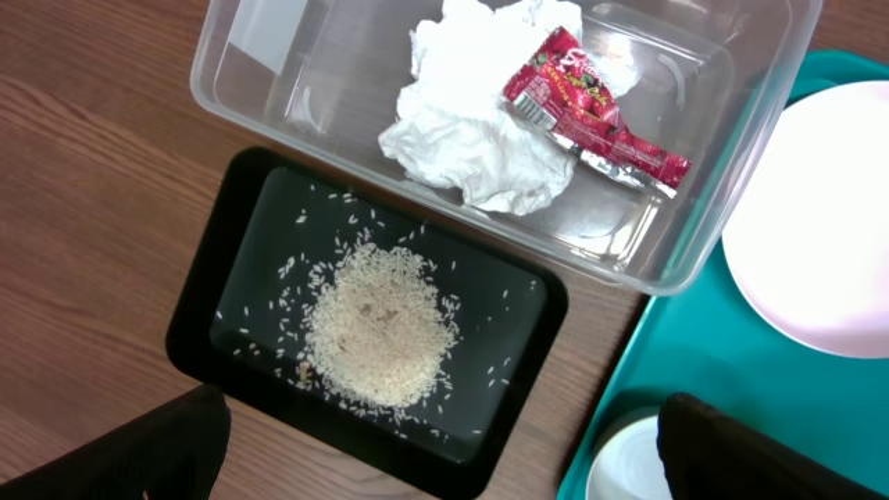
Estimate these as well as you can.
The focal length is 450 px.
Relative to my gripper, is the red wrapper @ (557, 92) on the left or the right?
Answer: Right!
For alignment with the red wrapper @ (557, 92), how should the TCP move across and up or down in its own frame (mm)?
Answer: Move 77 mm right and 34 mm up.
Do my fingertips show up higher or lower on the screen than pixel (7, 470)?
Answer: The fingertips are higher in the photo.
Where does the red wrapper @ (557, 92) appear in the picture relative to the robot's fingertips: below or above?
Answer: The red wrapper @ (557, 92) appears above the robot's fingertips in the picture.
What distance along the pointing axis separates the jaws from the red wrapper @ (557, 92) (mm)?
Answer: About 260 mm along the axis.
